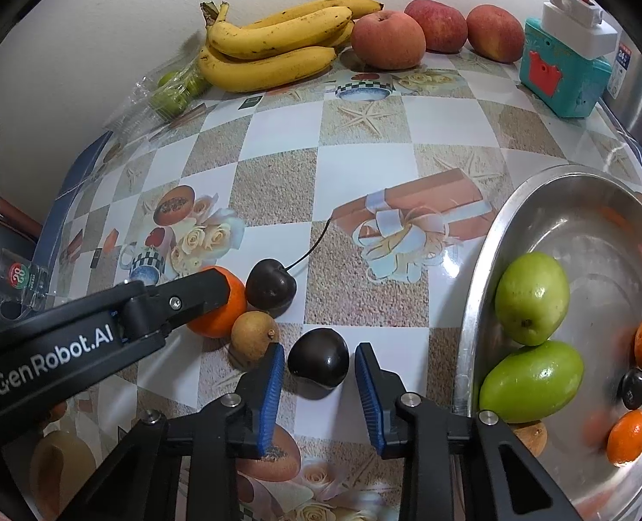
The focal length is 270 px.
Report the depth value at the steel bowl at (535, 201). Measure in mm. 104
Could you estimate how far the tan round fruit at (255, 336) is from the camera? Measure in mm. 123
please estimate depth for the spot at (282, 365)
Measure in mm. 111
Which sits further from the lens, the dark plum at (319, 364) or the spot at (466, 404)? dark plum at (319, 364)
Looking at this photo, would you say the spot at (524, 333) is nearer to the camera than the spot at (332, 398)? yes
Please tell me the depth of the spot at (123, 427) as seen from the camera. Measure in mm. 142
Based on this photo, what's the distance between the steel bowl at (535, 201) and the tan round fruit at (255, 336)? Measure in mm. 161
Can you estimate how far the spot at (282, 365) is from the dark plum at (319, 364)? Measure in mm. 17
